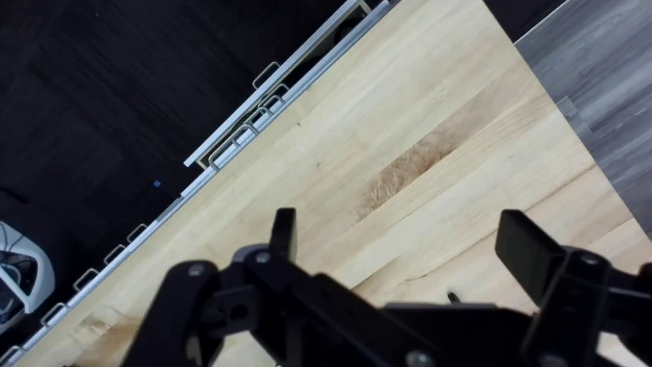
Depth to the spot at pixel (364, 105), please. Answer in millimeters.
It's about 494 mm away.
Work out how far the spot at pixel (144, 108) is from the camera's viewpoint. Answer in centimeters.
Depth: 137.0 cm.
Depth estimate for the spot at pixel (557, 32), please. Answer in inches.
Depth: 48.9 in.
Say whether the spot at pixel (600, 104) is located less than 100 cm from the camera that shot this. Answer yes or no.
no
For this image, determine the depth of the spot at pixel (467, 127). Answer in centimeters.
Looks like 50.1 cm.
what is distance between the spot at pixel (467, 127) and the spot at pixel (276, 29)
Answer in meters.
roughly 0.949 m
